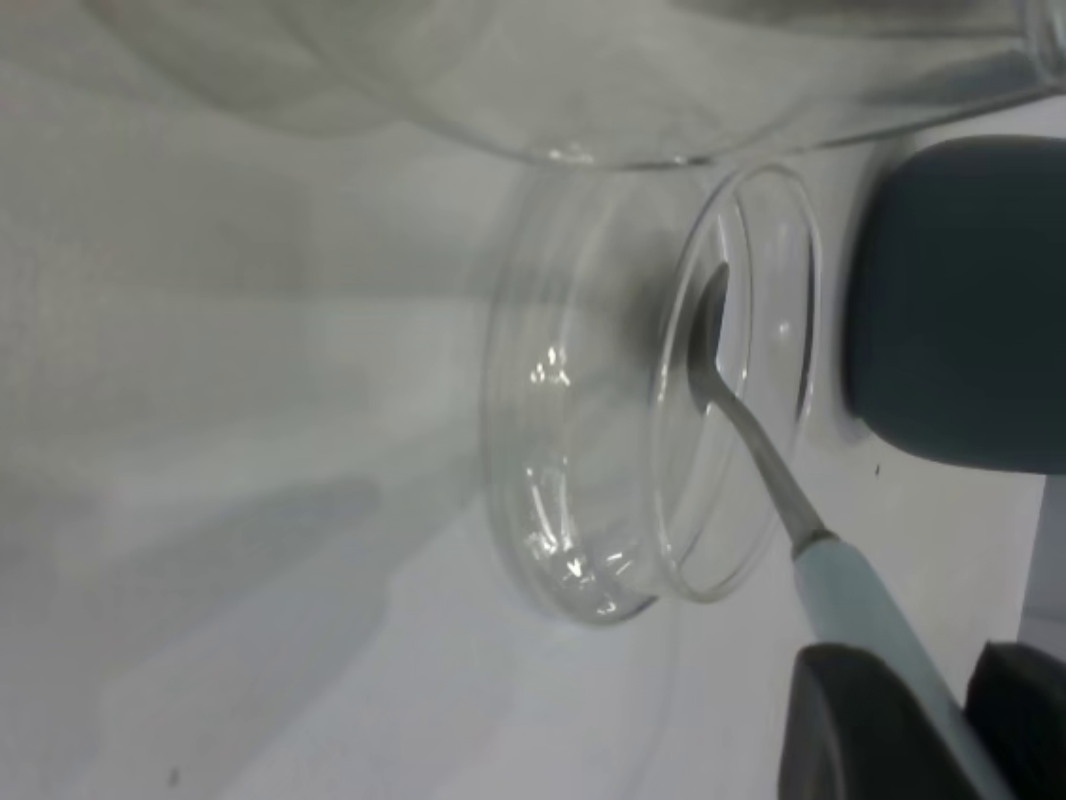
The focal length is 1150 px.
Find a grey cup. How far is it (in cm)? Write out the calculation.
Location: (961, 301)
Opposite edges: (954, 140), (954, 464)
Size in the image = 464 - 140 = 324 px
Real size ≈ 9.1 cm
Depth = focal length · real size / size in the image = 1150 · 9.1 / 324 = 32.3 cm
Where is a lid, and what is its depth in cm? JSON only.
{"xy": [594, 551], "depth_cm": 22.8}
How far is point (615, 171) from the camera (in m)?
0.207
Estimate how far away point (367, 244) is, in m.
0.155
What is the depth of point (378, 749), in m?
0.179
